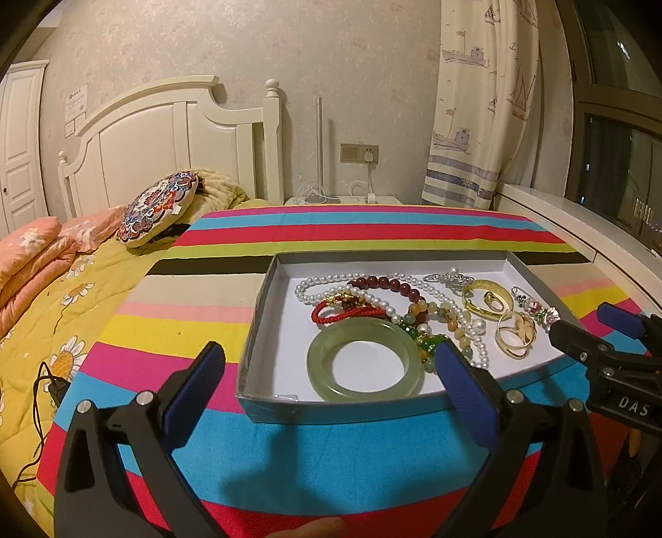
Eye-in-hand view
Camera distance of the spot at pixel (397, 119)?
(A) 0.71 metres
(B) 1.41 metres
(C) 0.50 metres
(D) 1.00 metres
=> D
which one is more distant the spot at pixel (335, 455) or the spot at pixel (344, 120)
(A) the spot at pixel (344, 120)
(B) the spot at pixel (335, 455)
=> A
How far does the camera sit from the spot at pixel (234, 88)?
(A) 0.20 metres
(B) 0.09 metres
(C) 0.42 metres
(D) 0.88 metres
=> D
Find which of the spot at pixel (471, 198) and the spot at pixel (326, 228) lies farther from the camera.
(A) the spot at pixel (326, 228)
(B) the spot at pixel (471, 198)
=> B
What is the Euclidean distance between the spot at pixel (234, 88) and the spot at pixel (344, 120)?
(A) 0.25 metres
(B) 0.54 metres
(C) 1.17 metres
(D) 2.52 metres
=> B
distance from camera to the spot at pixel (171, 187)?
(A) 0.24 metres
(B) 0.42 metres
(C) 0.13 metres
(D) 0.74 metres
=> D
